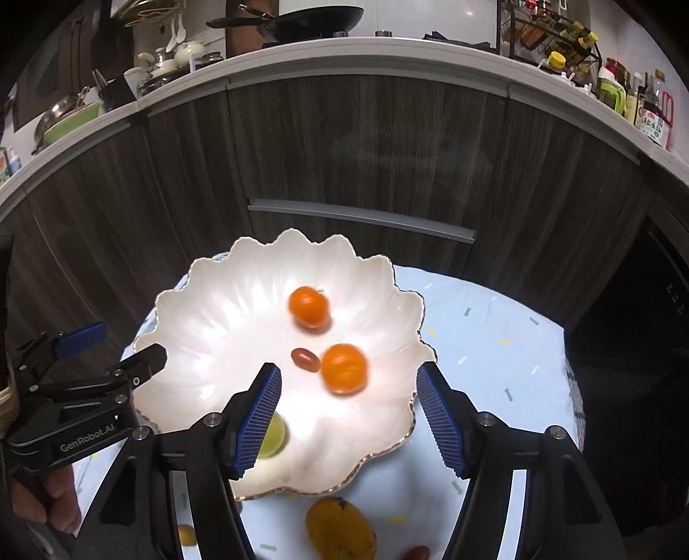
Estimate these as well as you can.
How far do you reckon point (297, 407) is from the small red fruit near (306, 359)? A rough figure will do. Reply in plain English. Best guess: 5 centimetres.
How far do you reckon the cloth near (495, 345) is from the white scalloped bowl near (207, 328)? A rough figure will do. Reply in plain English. Best guess: 34 centimetres.
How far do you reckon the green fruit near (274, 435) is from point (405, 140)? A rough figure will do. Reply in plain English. Best guess: 51 centimetres.
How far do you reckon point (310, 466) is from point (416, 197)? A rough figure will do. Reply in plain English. Best guess: 52 centimetres.
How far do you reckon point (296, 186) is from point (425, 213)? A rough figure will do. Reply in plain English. Best guess: 30 centimetres.
